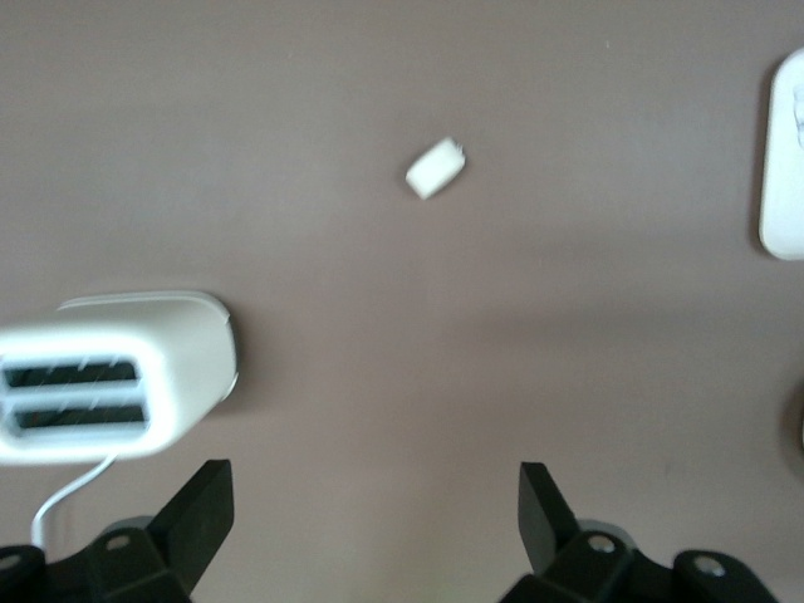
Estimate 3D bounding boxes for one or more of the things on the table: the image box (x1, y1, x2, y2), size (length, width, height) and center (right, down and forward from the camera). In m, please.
- small white block: [406, 137, 466, 200], [0.067, 0.039, 0.035], [0.038, -0.146, 0.536] m

